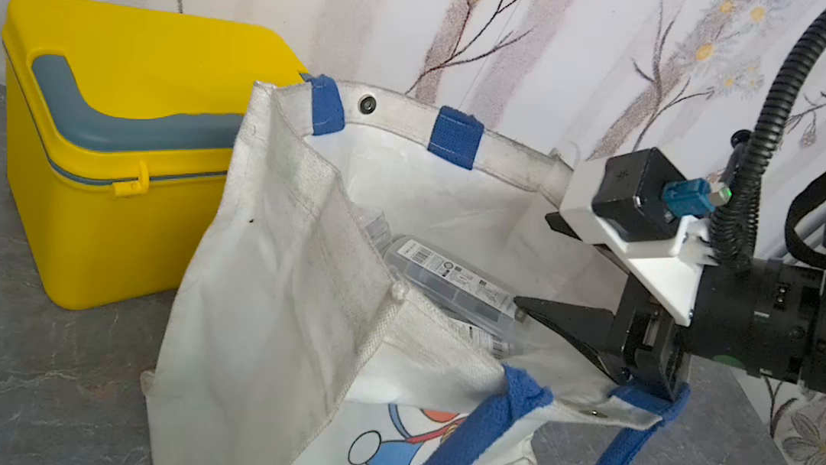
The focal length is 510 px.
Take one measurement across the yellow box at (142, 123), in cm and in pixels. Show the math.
Physical span ≈ 20.1 cm
Endpoints: (116, 300), (159, 11)
Span in pixels = √((159 − 116)² + (300 − 11)²) = 292 px
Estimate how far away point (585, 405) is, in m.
0.256
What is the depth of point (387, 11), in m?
0.514
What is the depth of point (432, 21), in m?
0.525
